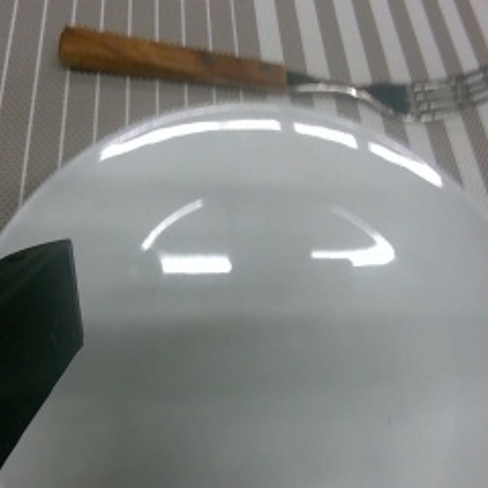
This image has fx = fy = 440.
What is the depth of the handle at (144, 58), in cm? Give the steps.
Real span ≈ 9.7 cm
Edge pixels: (59, 45), (285, 82)
Span in the image = sqrt((285 - 59)^2 + (82 - 45)^2) = 229 px
Distance from the camera = focal length * real span / span in the image = 440 * 9.7 / 229 = 18.6 cm
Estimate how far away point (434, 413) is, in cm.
15.7
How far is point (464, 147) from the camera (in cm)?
21.7
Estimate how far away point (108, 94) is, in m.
0.192
